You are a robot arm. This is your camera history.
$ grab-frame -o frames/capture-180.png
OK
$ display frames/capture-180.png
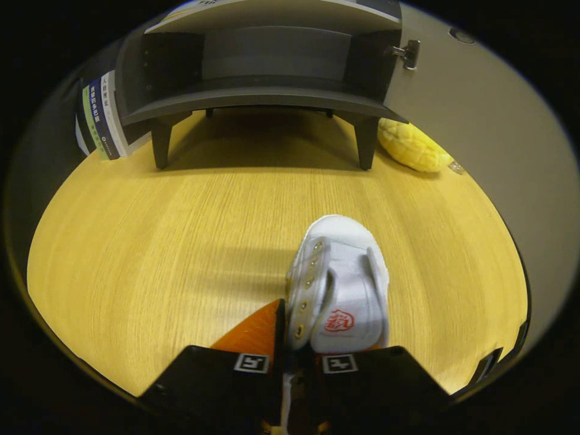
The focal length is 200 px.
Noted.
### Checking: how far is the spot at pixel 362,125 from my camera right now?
~21.1 centimeters.

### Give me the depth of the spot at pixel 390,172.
~26.3 centimeters.

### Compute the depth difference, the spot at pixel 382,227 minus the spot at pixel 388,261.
~2.6 centimeters.

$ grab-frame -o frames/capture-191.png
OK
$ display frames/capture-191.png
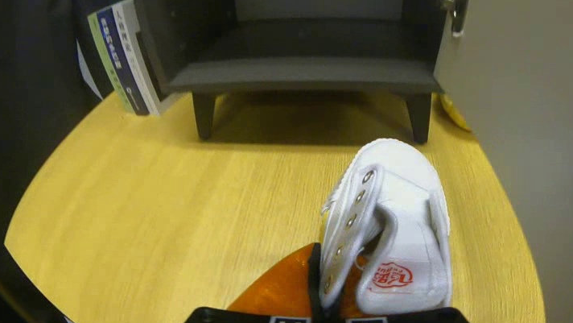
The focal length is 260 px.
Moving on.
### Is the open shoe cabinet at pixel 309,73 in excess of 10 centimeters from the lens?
Yes.

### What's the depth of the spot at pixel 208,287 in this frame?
~21.3 centimeters.

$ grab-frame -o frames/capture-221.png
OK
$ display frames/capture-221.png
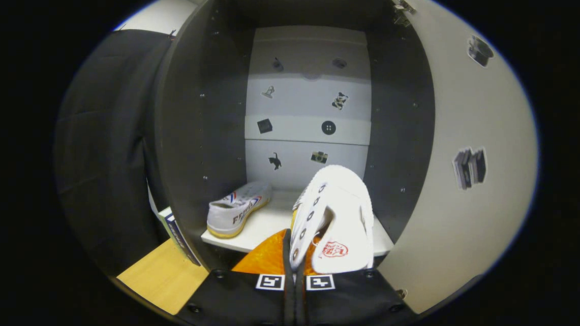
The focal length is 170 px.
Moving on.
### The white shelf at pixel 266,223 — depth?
~31.3 centimeters.

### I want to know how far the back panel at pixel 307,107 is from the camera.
~41.7 centimeters.

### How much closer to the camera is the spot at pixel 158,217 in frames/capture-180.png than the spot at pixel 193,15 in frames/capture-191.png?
11.2 centimeters.

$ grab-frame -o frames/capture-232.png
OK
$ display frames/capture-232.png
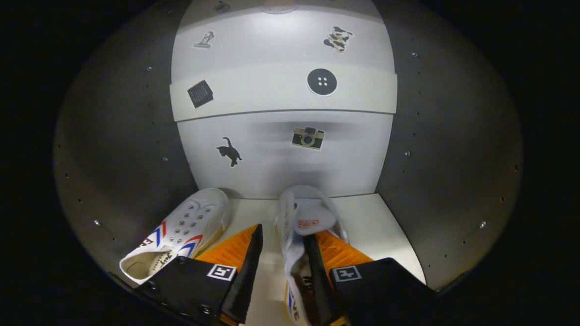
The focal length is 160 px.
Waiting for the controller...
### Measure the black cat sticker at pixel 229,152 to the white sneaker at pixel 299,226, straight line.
~17.2 centimeters.

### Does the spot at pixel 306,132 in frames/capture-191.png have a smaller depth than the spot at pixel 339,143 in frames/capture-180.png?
No.

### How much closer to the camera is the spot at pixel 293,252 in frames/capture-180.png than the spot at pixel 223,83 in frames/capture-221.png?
12.8 centimeters.

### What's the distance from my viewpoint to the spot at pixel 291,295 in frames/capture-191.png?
~9.8 centimeters.

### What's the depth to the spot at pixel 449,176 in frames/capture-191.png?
~26.7 centimeters.

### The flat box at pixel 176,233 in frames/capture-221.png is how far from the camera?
~34.8 centimeters.

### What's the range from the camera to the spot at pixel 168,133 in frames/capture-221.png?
~17.9 centimeters.

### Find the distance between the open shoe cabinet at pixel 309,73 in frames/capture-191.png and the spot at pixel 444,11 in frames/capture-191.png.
~16.4 centimeters.

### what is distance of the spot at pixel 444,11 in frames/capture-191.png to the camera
~18.9 centimeters.

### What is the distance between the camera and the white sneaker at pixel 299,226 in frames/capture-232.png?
~12.6 centimeters.

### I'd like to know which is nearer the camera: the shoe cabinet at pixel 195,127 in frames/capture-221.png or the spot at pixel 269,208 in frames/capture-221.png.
The shoe cabinet at pixel 195,127 in frames/capture-221.png.

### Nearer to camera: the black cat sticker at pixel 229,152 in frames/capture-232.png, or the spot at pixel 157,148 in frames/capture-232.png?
The spot at pixel 157,148 in frames/capture-232.png.

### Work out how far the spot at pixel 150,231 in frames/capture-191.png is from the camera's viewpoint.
~26.0 centimeters.

